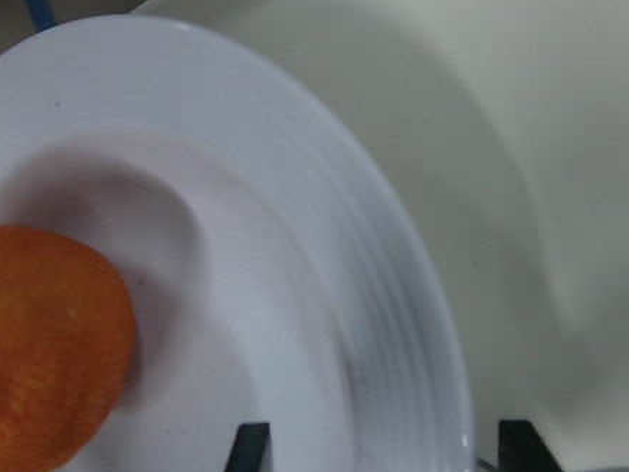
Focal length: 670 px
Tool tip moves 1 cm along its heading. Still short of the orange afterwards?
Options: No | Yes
Yes
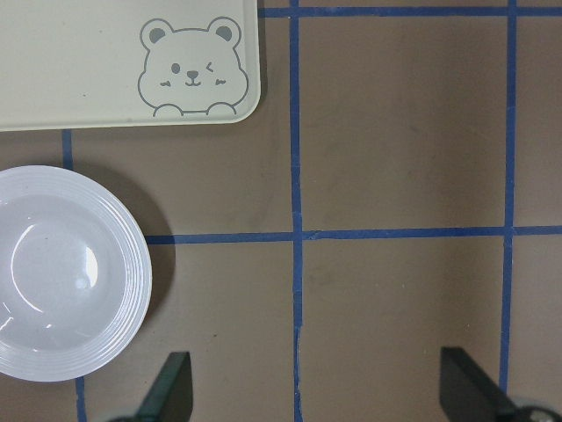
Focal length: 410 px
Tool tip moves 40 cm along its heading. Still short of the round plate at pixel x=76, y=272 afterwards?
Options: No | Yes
No
